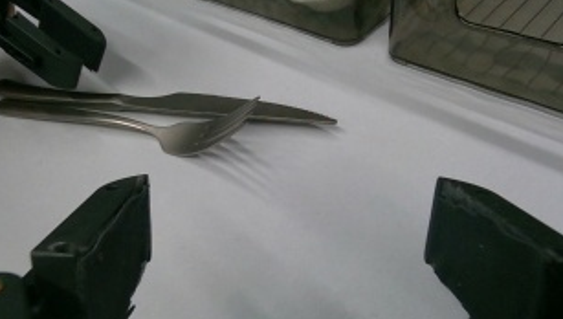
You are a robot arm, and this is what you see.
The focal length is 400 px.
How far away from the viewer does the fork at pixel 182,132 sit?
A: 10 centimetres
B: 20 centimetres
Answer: B
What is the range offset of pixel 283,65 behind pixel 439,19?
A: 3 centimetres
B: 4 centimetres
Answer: B
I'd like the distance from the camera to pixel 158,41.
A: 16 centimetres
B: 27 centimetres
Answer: B
